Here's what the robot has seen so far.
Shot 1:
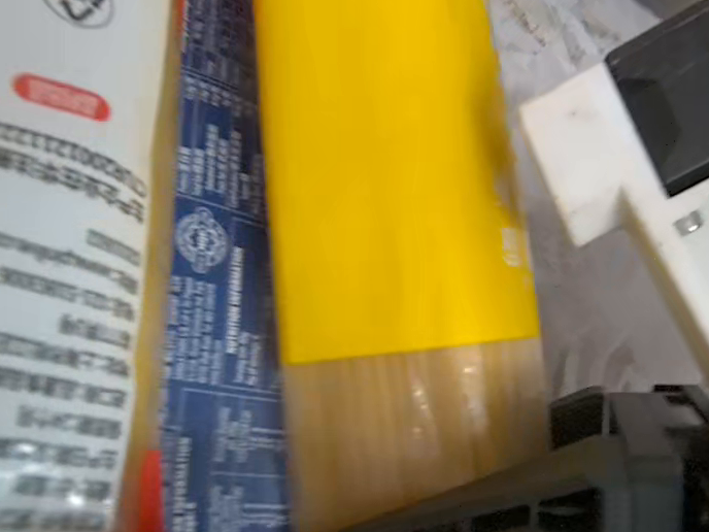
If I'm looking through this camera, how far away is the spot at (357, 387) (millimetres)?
About 155 mm.
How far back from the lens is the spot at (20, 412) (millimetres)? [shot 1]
Roughly 104 mm from the viewpoint.
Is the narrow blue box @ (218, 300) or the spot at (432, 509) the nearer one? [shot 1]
I'd say the spot at (432, 509).
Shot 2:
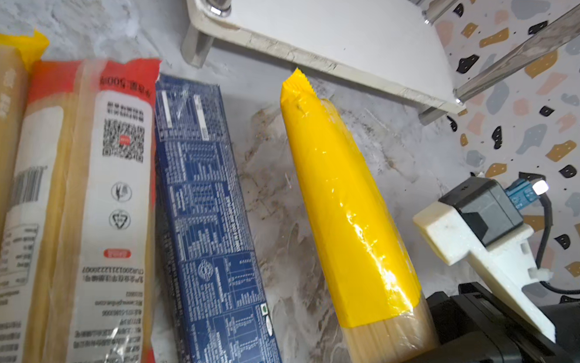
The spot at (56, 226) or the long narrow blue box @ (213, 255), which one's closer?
The spot at (56, 226), I think.
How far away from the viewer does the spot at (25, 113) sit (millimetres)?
Estimated at 174 mm.
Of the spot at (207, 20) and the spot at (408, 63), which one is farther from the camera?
Probably the spot at (408, 63).
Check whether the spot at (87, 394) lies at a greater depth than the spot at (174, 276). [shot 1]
Nope.
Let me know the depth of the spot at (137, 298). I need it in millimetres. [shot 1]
Its depth is about 122 mm.
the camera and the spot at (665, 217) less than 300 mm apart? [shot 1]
Yep.
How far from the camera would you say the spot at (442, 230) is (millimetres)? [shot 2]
Around 181 mm.
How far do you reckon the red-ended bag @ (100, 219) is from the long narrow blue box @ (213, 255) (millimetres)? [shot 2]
About 85 mm.
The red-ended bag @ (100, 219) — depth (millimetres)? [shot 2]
It's roughly 149 mm from the lens.
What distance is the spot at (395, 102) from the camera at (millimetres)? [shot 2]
I'd estimate 568 mm.
